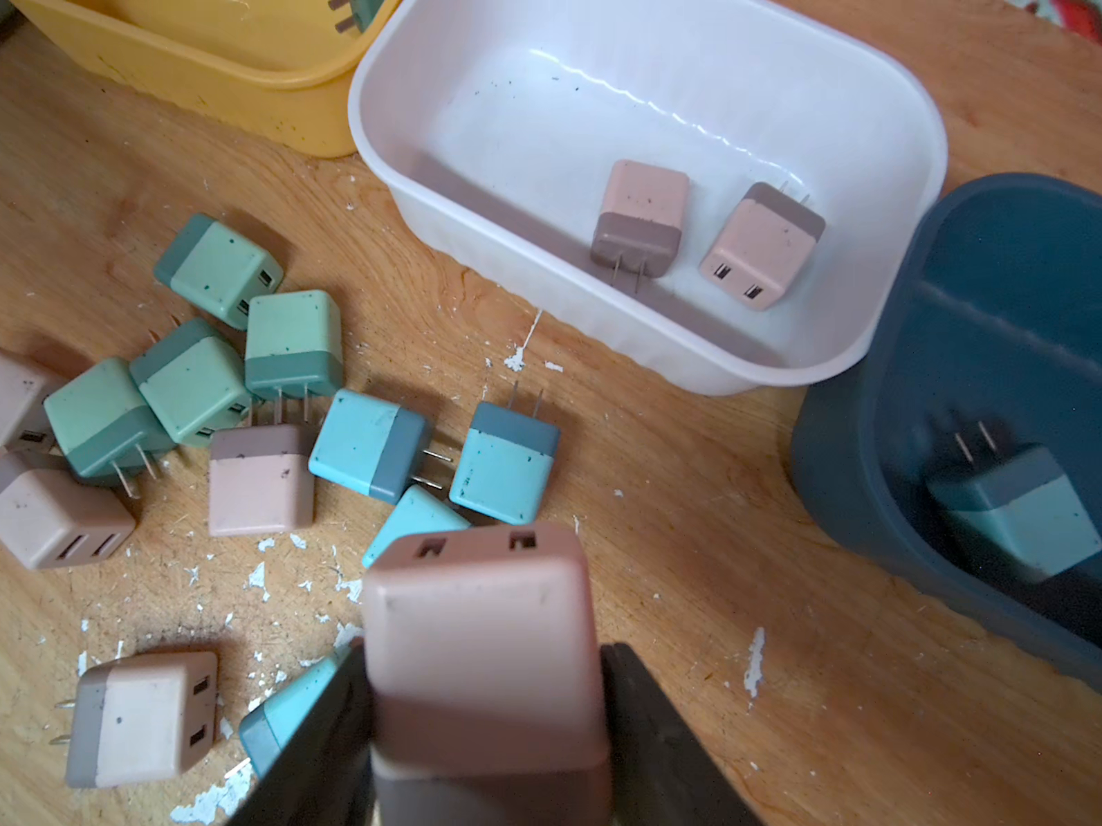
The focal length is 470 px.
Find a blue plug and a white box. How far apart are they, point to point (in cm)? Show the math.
Blue plug: pixel (1020, 509), depth ≈ 19.7 cm
White box: pixel (647, 93), depth ≈ 27.6 cm
Difference in the image plane ≈ 25.1 cm
Depth difference = 27.6 - 19.7 = 7.9 cm
Total distance = √(difference in the image plane² + depth difference²) = √(25.1² + 7.9²) = 26.3 cm
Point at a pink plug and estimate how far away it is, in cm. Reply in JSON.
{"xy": [474, 610], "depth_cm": 7.6}
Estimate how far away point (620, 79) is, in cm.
27.8
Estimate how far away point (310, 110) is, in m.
0.233
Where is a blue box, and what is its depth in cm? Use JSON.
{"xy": [1029, 288], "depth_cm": 22.3}
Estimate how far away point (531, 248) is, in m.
0.190
